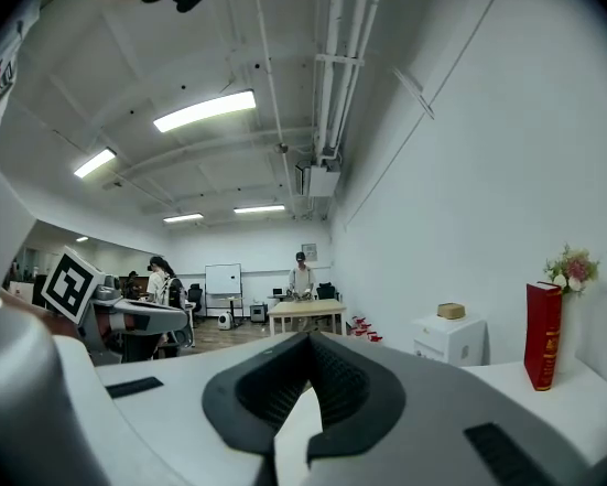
The z-distance from the camera to point 203,176 is 3.38 meters.
The z-distance from the camera to point 368,243 is 2.21 meters.
The z-distance from the camera to point 226,297 is 4.75 meters.
The z-distance from the camera to point 257,250 is 5.07 meters.
The z-distance from the camera to point 230,180 is 3.65 meters.
The z-distance from the camera to point 315,164 is 2.67 meters.
